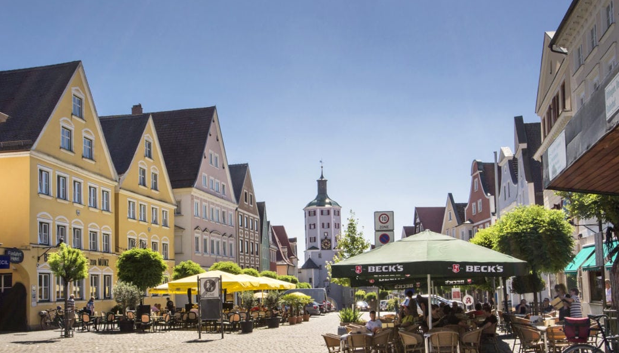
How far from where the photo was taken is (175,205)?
56190 mm

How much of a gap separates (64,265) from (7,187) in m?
8.92

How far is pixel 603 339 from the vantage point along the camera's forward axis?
1036 cm

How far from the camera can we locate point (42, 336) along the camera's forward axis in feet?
92.0

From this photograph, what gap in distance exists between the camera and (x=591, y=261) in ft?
107

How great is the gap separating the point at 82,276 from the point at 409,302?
13873mm

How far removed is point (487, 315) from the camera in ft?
60.7

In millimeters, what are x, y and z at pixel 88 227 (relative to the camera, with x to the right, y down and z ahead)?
(-12462, 2861, 40643)

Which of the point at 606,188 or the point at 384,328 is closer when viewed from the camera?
the point at 606,188

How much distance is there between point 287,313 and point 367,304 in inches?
896

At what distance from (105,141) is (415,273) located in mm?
33615

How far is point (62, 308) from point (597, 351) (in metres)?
31.2

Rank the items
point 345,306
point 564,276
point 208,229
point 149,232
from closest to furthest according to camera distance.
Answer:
1. point 564,276
2. point 149,232
3. point 208,229
4. point 345,306

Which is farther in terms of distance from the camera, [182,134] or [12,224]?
[182,134]

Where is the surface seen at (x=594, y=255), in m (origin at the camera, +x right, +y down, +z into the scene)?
(12.75, 3.53, 32.73)

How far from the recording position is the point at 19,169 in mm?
34632

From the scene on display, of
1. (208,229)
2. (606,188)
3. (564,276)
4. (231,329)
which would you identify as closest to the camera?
(606,188)

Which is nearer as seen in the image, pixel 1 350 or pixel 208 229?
pixel 1 350

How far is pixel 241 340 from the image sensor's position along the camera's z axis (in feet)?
84.6

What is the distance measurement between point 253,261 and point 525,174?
35309mm

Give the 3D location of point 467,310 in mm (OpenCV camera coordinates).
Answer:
(7062, 6000, 32618)

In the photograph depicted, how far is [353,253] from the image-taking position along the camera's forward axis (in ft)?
175

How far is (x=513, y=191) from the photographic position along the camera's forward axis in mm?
55476
